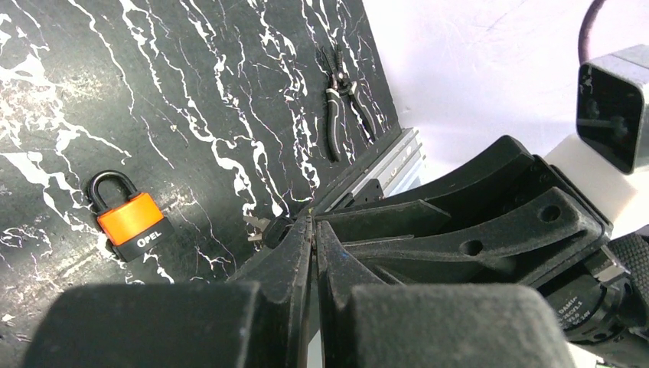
<question>Please estimate the real-world length of the padlock at pixel 136,226, taking its longest visible dimension.</question>
<answer>3 inches</answer>
<question>Depth of the black shackle at pixel 109,174 from the viewer?</question>
<answer>10 inches</answer>
<question>I want to know how far the black shackle at pixel 109,174 is from the padlock at pixel 136,226.</question>
<answer>2 inches</answer>
